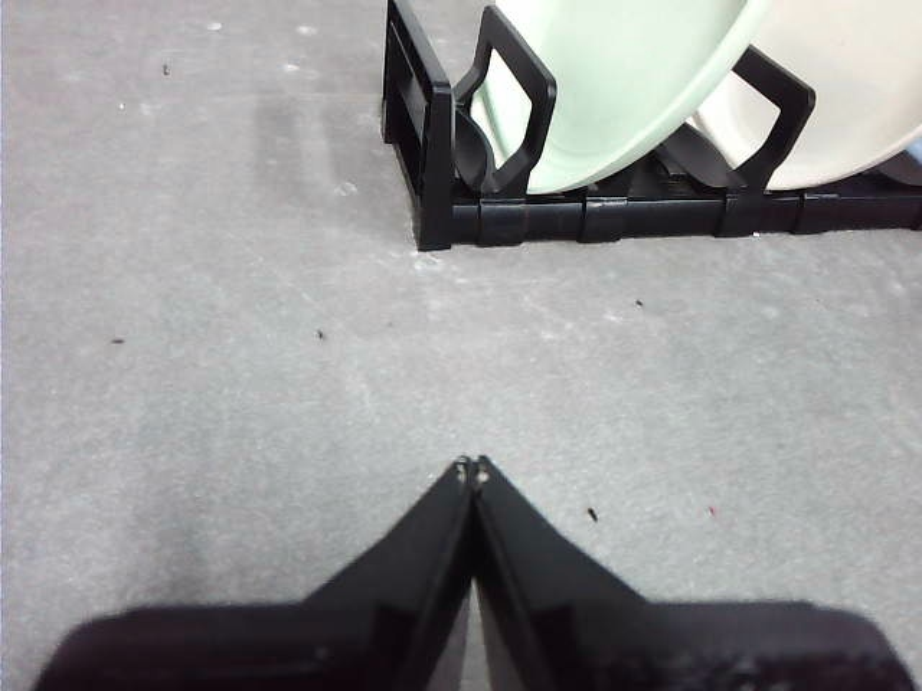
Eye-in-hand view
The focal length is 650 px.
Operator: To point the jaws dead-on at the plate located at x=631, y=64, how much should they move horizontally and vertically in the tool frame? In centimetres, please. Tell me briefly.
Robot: Shift 7.5 cm to the right and 8.8 cm up.
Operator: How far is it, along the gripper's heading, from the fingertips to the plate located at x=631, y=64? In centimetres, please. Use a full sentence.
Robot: Counting only the direction the gripper points, the plate located at x=631, y=64 is ahead of the jaw tips by 22.0 cm.
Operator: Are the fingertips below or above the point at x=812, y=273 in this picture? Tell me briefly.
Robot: In the picture, the fingertips are below the point at x=812, y=273.
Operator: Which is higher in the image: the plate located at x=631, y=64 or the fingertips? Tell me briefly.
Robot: In the image, the plate located at x=631, y=64 appears higher than the fingertips.
